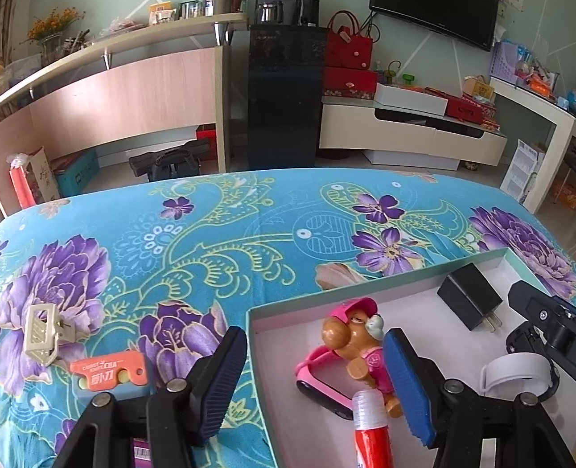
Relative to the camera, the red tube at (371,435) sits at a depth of 11.2 cm.
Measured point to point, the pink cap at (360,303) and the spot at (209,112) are 132.9 cm apart.
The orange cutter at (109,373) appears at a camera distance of 14.7 cm.
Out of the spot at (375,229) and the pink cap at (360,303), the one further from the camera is the spot at (375,229).
